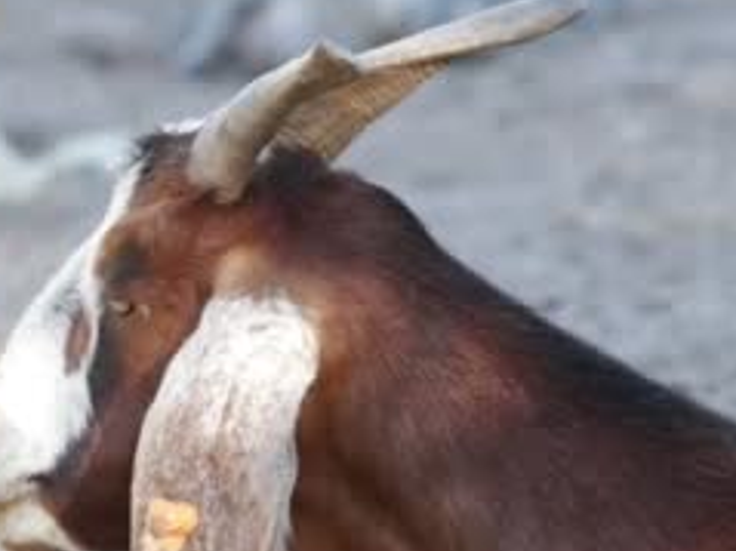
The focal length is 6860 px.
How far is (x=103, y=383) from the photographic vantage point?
7.58m

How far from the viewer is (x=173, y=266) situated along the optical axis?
7.50 m

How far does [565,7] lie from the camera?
7343mm

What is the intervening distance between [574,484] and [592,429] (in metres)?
0.08

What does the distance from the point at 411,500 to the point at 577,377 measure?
0.22 meters

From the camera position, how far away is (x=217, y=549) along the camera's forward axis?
7.17m

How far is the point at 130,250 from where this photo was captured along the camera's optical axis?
24.8ft

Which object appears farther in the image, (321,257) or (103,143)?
(103,143)

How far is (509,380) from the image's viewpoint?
7.36 meters

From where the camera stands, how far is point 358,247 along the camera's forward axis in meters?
7.41

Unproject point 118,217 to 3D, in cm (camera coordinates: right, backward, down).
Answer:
(-28, -762, -7)

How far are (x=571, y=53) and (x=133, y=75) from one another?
53.9 inches

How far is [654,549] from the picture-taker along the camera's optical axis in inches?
284

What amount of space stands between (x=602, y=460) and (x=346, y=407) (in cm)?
28

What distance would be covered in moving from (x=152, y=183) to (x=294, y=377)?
481 millimetres

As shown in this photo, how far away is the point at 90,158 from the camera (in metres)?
18.4

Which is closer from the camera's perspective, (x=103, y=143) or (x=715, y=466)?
(x=715, y=466)

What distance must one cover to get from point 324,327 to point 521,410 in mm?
229

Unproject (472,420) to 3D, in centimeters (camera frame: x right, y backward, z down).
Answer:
(11, -731, 15)

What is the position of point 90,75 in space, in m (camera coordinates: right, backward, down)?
(-0.86, -21.34, -0.62)

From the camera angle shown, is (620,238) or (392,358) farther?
(620,238)
